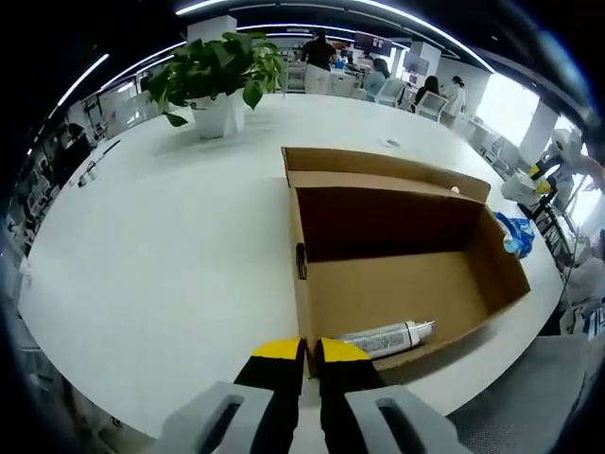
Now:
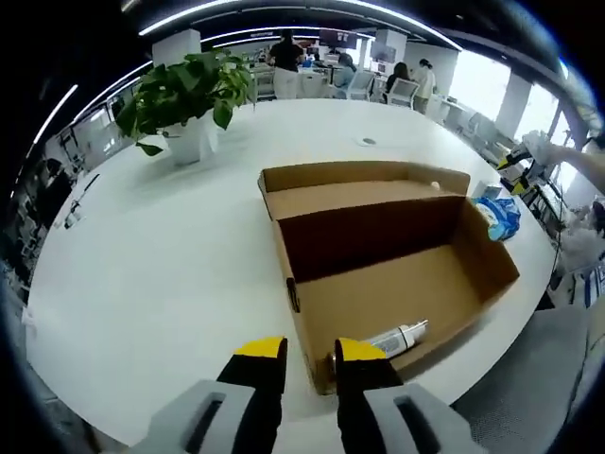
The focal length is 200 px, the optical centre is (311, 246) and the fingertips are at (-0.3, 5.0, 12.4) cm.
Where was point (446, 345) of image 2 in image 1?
[448, 351]
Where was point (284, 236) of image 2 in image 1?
[300, 205]
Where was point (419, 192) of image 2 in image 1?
[439, 191]
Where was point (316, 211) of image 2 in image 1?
[335, 186]
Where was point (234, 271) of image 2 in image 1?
[244, 245]
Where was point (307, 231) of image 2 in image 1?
[324, 206]
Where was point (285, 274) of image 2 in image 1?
[296, 240]
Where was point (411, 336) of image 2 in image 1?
[417, 334]
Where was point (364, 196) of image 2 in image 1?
[385, 184]
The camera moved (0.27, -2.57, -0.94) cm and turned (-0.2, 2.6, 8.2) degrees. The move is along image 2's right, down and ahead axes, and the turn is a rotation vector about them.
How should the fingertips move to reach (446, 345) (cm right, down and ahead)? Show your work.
Same point in image 1: (448, 351)
Lens distortion: too large to triangulate
Depth: about 19.4 cm
Right of the camera: about 17.8 cm
Down from the camera: about 13.0 cm
Offset = (right, down, depth) - fingertips = (17.8, 13.0, 19.4) - (-0.3, 5.0, 12.4) = (18.1, 8.0, 7.0) cm
Would closing now pinch that exact spot? no
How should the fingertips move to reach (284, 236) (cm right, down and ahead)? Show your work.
Same point in image 1: (300, 205)
Lens distortion: small
Without the rotation = (300, 205) rotated by (0.2, -2.6, -8.2) degrees = (285, 207)
Parallax in y = 207 - 236 = -29 px
Pixels from centre = 207 - 246 = -39 px
Depth = (focal length * move down - pixels from centre * move ahead) / parallax = (200 * (-2.57) - (-39) * (-0.94)) / (-29) = (-514 - 36.66) / (-29) = -550.66 / (-29) = 19.0 cm
Right of the camera = (x - centre x) * depth / focal length = (284 - 311) * 19.0 / 200 = -2.6 cm
Down from the camera = (y - centre y) * depth / focal length = (236 - 246) * 19.0 / 200 = -0.9 cm
Offset = (right, down, depth) - fingertips = (-2.6, -0.9, 19.0) - (-0.3, 5.0, 12.4) = (-2.3, -5.9, 6.6) cm
Would closing now pinch that exact spot? no
